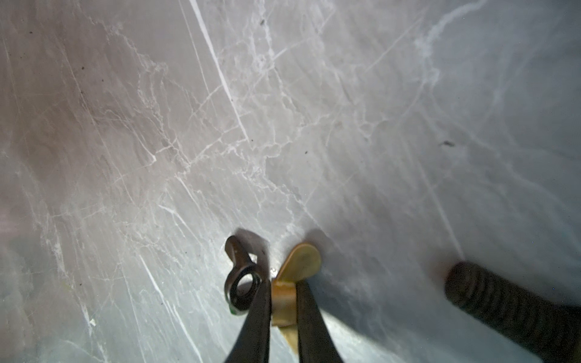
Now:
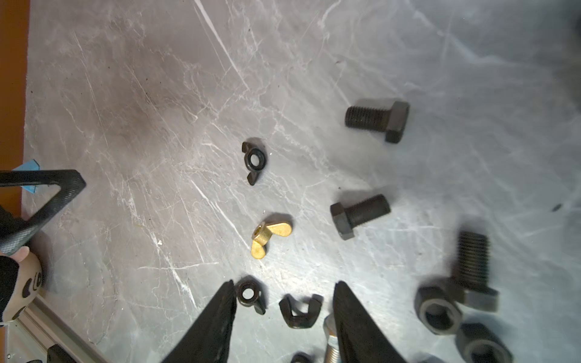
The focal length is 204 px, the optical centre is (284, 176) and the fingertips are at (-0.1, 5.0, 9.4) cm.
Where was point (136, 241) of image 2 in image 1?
[62, 304]
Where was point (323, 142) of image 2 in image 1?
[380, 290]
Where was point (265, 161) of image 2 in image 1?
[262, 284]
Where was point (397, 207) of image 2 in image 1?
out of view
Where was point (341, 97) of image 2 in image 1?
[440, 221]
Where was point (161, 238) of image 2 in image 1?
[94, 318]
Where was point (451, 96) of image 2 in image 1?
out of view
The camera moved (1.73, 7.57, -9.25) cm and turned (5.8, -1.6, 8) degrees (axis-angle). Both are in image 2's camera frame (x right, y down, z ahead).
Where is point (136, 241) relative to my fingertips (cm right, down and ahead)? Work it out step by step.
Same point in image 1: (62, 304)
Lens distortion: small
Corrected for the turn = (62, 304) rotated by (-5.8, 1.6, -8) degrees = (79, 362)
Parallax in y = 362 − 241 = 121 px
Pixels from centre = 362 − 176 = 186 px
Depth = (focal length × move down − pixels from centre × move ahead) ÷ parallax = (204 × 7.57 − 186 × (-9.25)) ÷ 121 = (1544.28 − (-1720.5)) ÷ 121 = 3264.78 ÷ 121 = 27.0 cm
Right of the camera ≈ -19.6 cm
Down from the camera ≈ 8.1 cm
Offset = (right, down, depth) − fingertips = (-19.6, 8.1, 27.0) − (-0.1, 5.0, 9.4) = (-19.5, 3.1, 17.6) cm
Between the fingers? no
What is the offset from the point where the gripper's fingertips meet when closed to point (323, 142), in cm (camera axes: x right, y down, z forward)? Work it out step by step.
Same point in image 1: (380, 290)
Lens distortion: small
Corrected for the turn = (380, 290) rotated by (-5.8, 1.6, -8) degrees = (411, 304)
Parallax in y = 304 − 142 = 162 px
Pixels from centre = 304 − 176 = 128 px
Depth = (focal length × move down − pixels from centre × move ahead) ÷ parallax = (204 × 7.57 − 128 × (-9.25)) ÷ 162 = (1544.28 − (-1184)) ÷ 162 = 2728.28 ÷ 162 = 16.8 cm
Right of the camera ≈ 3.2 cm
Down from the camera ≈ -2.6 cm
Offset = (right, down, depth) − fingertips = (3.2, -2.6, 16.8) − (-0.1, 5.0, 9.4) = (3.3, -7.6, 7.4) cm
Between the fingers? no
